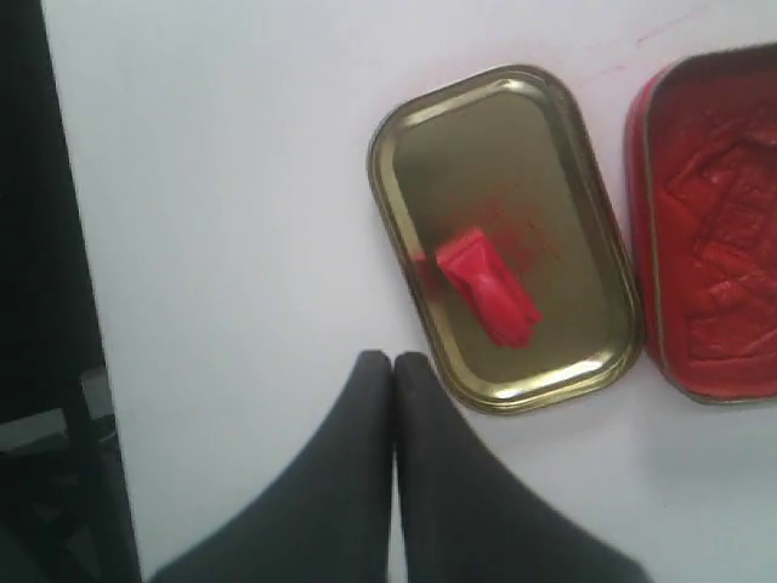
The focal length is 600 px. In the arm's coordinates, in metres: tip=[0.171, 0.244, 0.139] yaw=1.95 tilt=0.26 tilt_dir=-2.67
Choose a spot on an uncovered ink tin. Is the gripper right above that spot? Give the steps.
Uncovered ink tin: pixel (716, 243)
Where the gripper would land: (388, 303)
Error right in the picture ≈ 0.134 m
Error up in the picture ≈ 0.031 m
Picture right, in the arm's axes = (cos(yaw), sin(yaw)) = (cos(1.95), sin(1.95)) = (-0.370, 0.929)
Picture up, in the arm's axes = (-sin(yaw), cos(yaw)) = (-0.929, -0.370)
Move = error right × picture right + error up × picture up = 0.134 × (-0.370, 0.929) + 0.031 × (-0.929, -0.370) = (-0.078, 0.113) m
Target = tip + move = (0.171, 0.244) + (-0.078, 0.113) = (0.093, 0.357) m
Length of the move = √((-0.078)² + 0.113²) = 0.137 m
Lined up (within 0.02 m)? 0.137 ≥ 0.02, so no
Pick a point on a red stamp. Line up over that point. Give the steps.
Red stamp: pixel (488, 290)
Where the gripper would land: (388, 303)
Error right in the picture ≈ 0.041 m
Error up in the picture ≈ 0.009 m
Picture right, in the arm's axes = (cos(yaw), sin(yaw)) = (cos(1.95), sin(1.95)) = (-0.370, 0.929)
Picture up, in the arm's axes = (-sin(yaw), cos(yaw)) = (-0.929, -0.370)
Move = error right × picture right + error up × picture up = 0.041 × (-0.370, 0.929) + 0.009 × (-0.929, -0.370) = (-0.024, 0.035) m
Target = tip + move = (0.171, 0.244) + (-0.024, 0.035) = (0.147, 0.279) m
Length of the move = √((-0.024)² + 0.035²) = 0.042 m
Lined up already (within 0.02 m)? 0.042 ≥ 0.02, so no
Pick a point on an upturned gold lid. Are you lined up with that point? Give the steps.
Upturned gold lid: pixel (522, 146)
Where the gripper would land: (388, 303)
Error right in the picture ≈ 0.056 m
Error up in the picture ≈ 0.069 m
Picture right, in the arm's axes = (cos(yaw), sin(yaw)) = (cos(1.95), sin(1.95)) = (-0.370, 0.929)
Picture up, in the arm's axes = (-sin(yaw), cos(yaw)) = (-0.929, -0.370)
Move = error right × picture right + error up × picture up = 0.056 × (-0.370, 0.929) + 0.069 × (-0.929, -0.370) = (-0.085, 0.026) m
Target = tip + move = (0.171, 0.244) + (-0.085, 0.026) = (0.086, 0.270) m
Length of the move = √((-0.085)² + 0.026²) = 0.089 m
Lined up (within 0.02 m)? 0.089 ≥ 0.02, so no
